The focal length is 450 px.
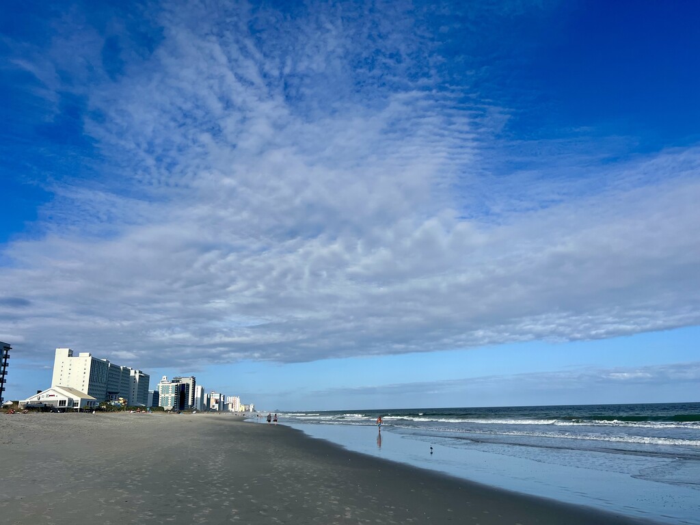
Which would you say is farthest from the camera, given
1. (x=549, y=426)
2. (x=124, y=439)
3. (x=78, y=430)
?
(x=549, y=426)

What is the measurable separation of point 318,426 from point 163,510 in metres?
71.0

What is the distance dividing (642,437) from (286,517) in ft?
130

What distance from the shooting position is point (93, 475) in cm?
1493

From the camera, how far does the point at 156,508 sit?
10906 millimetres

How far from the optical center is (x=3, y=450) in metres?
19.8

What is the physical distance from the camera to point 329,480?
56.4 ft

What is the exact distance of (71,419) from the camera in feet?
172

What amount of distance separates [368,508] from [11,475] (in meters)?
11.2

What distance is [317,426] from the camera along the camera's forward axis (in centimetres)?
7831

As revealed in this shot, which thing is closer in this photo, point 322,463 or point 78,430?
point 322,463

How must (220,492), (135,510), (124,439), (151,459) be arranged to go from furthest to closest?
(124,439) > (151,459) > (220,492) > (135,510)

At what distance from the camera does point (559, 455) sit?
92.3 feet

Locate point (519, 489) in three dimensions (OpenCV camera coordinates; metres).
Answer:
(6.35, 8.53, 16.80)

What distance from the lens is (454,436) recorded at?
148ft

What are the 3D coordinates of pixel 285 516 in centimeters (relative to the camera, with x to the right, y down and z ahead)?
(-157, 618, 1090)

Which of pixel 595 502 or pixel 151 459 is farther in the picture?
pixel 151 459

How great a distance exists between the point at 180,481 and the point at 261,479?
2841 mm

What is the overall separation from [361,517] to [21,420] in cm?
4603

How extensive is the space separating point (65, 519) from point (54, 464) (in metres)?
9.16

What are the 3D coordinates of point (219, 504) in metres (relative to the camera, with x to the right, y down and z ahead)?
(-3.38, 6.30, 11.63)

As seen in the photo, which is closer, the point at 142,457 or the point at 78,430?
the point at 142,457

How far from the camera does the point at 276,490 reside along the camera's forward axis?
1420 cm
